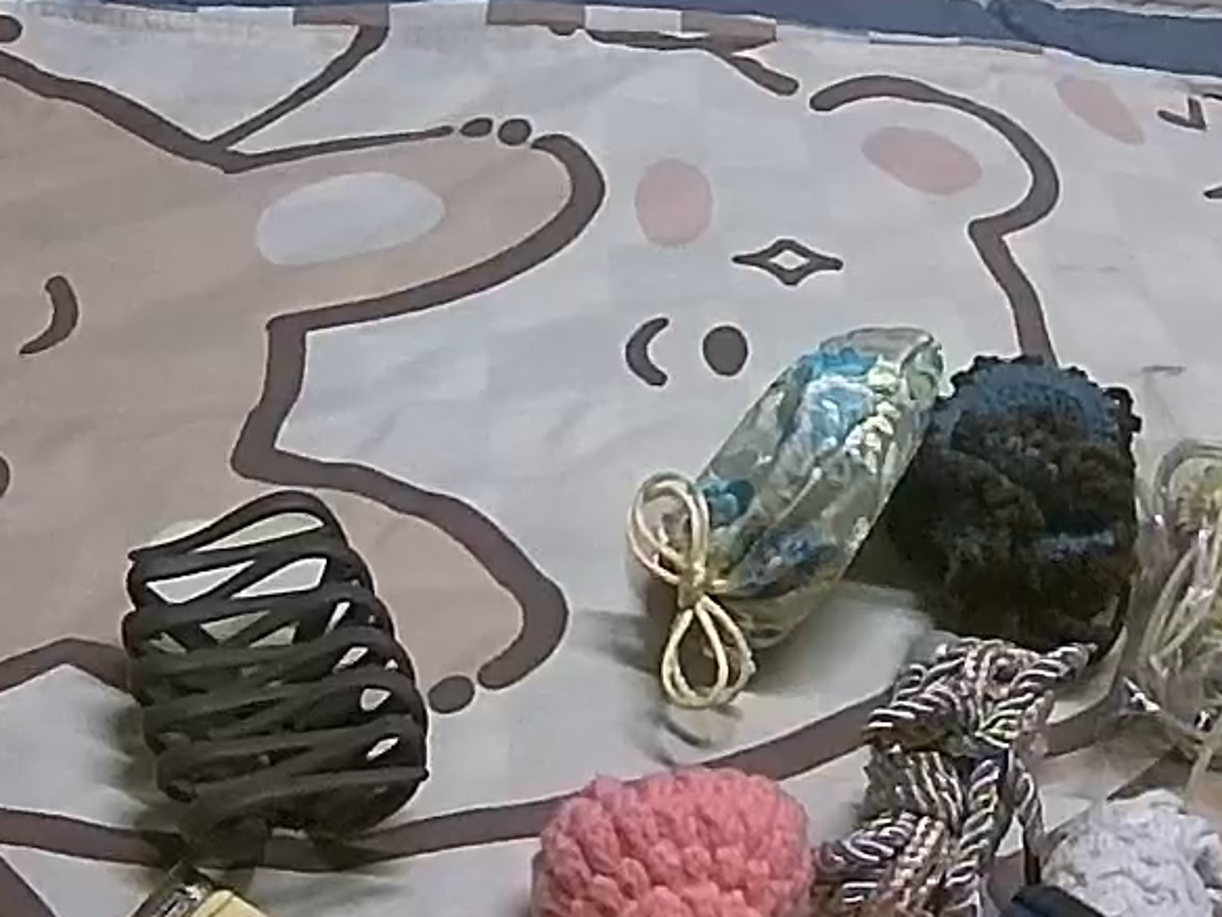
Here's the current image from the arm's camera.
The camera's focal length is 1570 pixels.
Which side of the image centre is crowded by the blue-green pouch, left or right? Return JSON.
Answer:
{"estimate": "right"}
If this photo were rotated 180 degrees, which would then sit nearer the bottom edge, the pink crochet ball or the blue-green pouch? Return JSON.
Answer:
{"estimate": "the blue-green pouch"}
If this photo were printed mirror-reversed across a two-page spread, which page would the blue-green pouch be on, left or right? Return JSON.
Answer:
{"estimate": "left"}
